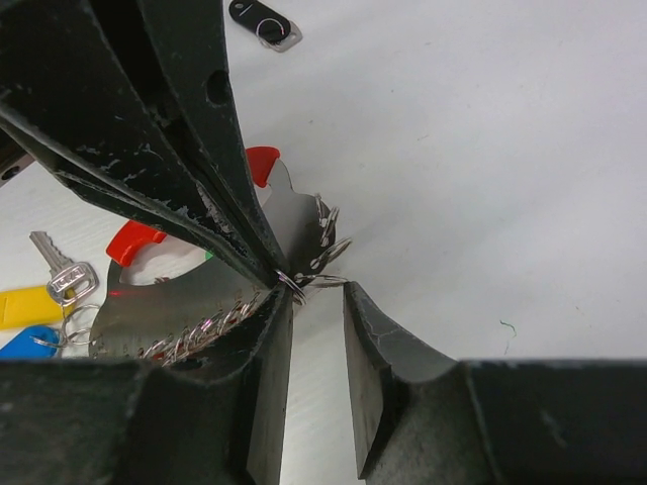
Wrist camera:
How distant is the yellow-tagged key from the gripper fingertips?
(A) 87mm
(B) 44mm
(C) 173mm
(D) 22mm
(C) 173mm
